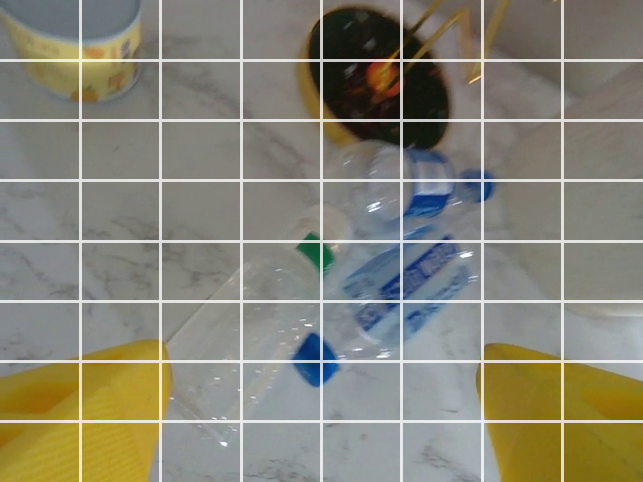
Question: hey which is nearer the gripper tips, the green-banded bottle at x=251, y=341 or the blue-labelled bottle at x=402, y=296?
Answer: green-banded bottle

